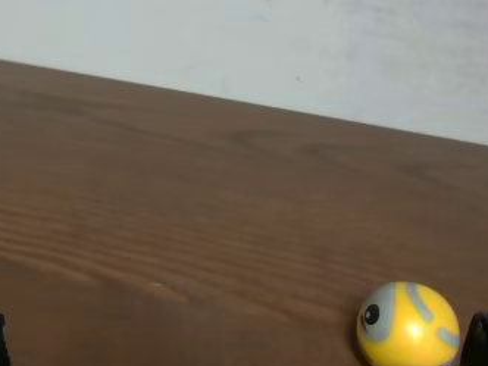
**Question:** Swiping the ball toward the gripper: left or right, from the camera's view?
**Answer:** left

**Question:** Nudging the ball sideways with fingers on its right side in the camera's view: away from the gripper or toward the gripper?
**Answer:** toward the gripper

